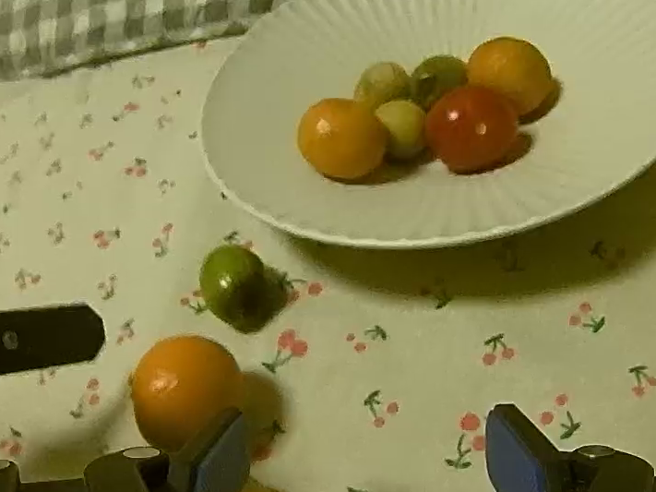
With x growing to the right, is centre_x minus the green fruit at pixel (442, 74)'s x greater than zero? No
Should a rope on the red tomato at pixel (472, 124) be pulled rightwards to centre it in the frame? No
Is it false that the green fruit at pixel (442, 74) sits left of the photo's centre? Yes
